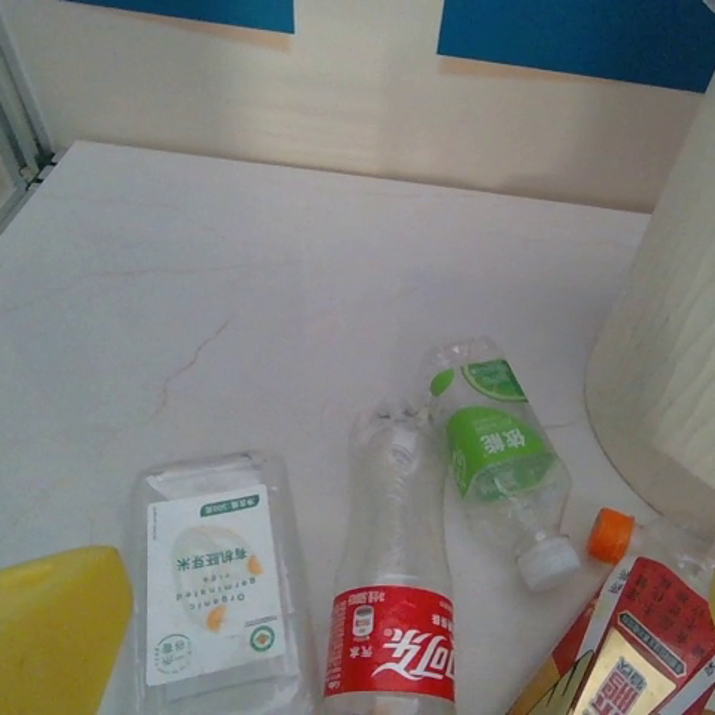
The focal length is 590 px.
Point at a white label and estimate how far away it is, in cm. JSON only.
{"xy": [216, 618], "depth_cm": 27.0}
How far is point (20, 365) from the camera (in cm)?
40.4
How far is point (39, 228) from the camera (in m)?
0.49
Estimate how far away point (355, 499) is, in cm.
35.5
